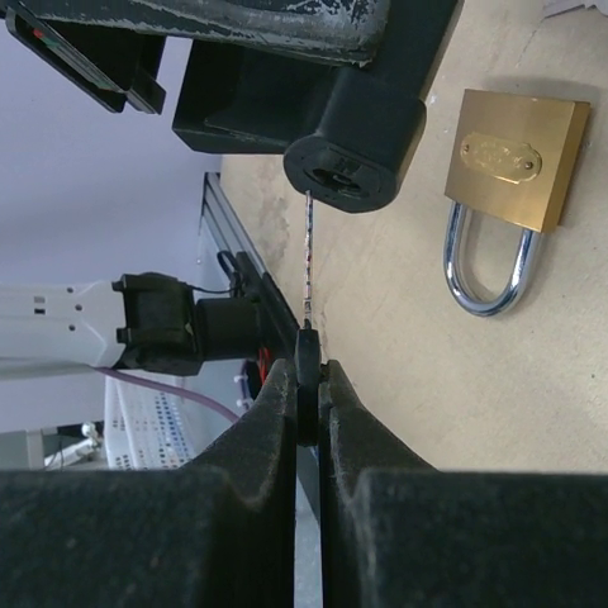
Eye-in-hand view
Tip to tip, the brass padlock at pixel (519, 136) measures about 3.8 inches.
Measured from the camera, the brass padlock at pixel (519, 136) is 8.7 inches away.
